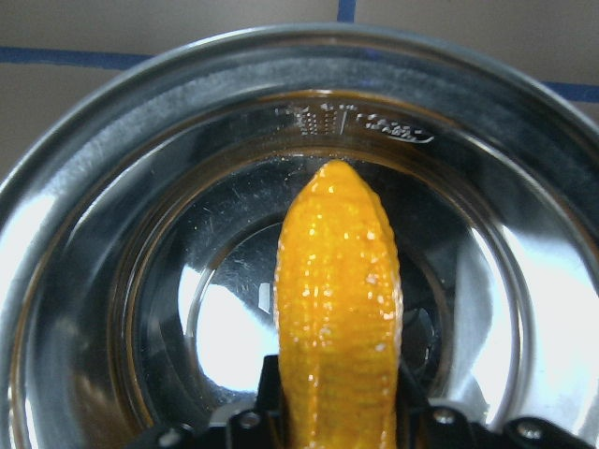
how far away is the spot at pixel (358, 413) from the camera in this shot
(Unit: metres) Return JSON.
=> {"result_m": 0.122}
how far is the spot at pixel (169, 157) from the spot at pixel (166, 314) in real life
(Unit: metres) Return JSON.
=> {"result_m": 0.092}
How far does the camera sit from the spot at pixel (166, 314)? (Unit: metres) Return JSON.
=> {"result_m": 0.219}
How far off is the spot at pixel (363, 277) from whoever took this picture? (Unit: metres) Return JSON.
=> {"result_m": 0.128}
